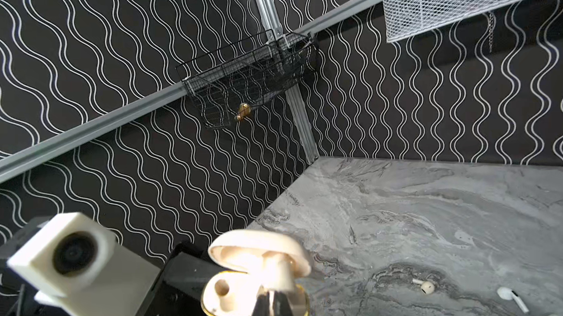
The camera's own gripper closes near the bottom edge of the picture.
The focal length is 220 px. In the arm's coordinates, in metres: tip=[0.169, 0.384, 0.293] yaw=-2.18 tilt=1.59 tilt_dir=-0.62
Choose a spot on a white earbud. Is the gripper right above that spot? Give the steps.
White earbud: pixel (507, 294)
Where the gripper would land: below the image
Gap right in the image ≈ 0.231 m
Gap up in the image ≈ 0.138 m
Image right, in the arm's axes = (cos(yaw), sin(yaw)) = (cos(-2.18), sin(-2.18)) = (-0.572, -0.820)
Image up, in the arm's axes = (-sin(yaw), cos(yaw)) = (0.820, -0.572)
Move = gap right · image right + gap up · image up = 0.231 · (-0.572, -0.820) + 0.138 · (0.820, -0.572) = (-0.019, -0.268) m
Target = tip + move = (0.169, 0.384) + (-0.019, -0.268) = (0.150, 0.116) m
Distance to move = √((-0.019)² + (-0.268)²) = 0.269 m
Lined up (within 0.02 m)? 0.269 ≥ 0.02, so no
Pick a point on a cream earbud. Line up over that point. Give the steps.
Cream earbud: pixel (427, 286)
Where the gripper would land: below the image
Gap right in the image ≈ 0.150 m
Gap up in the image ≈ 0.172 m
Image right, in the arm's axes = (cos(yaw), sin(yaw)) = (cos(-2.18), sin(-2.18)) = (-0.572, -0.820)
Image up, in the arm's axes = (-sin(yaw), cos(yaw)) = (0.820, -0.572)
Move = gap right · image right + gap up · image up = 0.150 · (-0.572, -0.820) + 0.172 · (0.820, -0.572) = (0.055, -0.221) m
Target = tip + move = (0.169, 0.384) + (0.055, -0.221) = (0.224, 0.163) m
Distance to move = √(0.055² + (-0.221)²) = 0.228 m
Already lined up (within 0.02 m)? 0.228 ≥ 0.02, so no
